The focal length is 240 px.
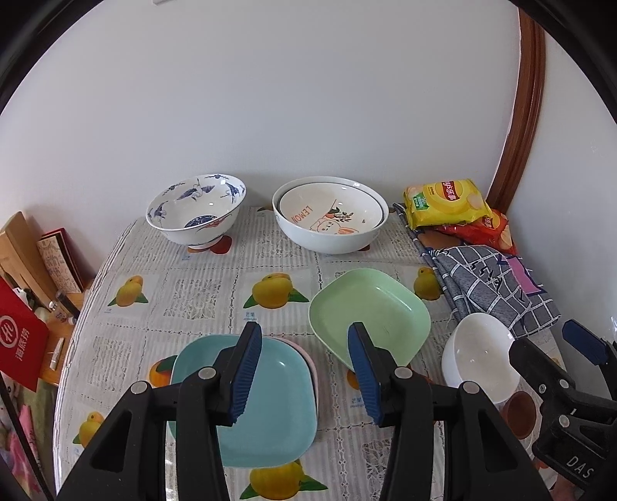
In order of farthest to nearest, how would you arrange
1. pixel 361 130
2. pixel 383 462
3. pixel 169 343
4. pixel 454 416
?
pixel 361 130, pixel 169 343, pixel 383 462, pixel 454 416

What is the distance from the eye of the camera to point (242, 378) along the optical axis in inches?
3.13

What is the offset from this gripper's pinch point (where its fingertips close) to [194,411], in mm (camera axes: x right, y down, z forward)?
(-32, 7, -76)

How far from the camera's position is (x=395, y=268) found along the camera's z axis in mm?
366

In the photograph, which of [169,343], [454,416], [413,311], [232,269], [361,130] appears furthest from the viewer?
[361,130]

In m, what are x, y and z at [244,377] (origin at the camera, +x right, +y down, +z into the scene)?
(-0.023, 0.041, 0.081)

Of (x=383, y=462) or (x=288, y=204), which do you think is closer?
(x=383, y=462)

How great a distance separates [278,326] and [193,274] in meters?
0.164

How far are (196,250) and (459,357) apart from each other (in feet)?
1.469

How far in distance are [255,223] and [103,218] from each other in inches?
16.92

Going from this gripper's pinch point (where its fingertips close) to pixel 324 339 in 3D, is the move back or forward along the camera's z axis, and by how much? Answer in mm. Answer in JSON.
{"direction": "forward", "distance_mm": 152}

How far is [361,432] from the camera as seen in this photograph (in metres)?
0.205

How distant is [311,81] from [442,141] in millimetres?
320

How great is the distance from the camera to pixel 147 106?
0.993 feet

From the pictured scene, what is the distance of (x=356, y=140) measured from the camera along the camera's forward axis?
16.53 inches

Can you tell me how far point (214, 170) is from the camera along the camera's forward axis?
0.428 meters

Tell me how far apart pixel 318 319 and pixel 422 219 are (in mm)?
282

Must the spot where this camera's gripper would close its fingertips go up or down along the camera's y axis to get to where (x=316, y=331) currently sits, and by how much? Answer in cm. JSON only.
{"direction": "down", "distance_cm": 4.2}

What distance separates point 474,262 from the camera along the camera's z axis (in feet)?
1.088

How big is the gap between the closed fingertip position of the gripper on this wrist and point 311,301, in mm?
157

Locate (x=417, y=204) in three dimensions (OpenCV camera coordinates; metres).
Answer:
(0.216, -0.122, 0.408)

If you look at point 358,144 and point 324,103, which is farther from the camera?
point 358,144

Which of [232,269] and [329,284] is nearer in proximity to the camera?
[329,284]

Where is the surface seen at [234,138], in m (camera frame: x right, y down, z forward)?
(-0.135, -0.248, 0.392)

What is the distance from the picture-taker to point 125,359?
0.236 m

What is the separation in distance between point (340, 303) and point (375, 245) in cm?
15.1

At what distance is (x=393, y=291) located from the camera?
323mm
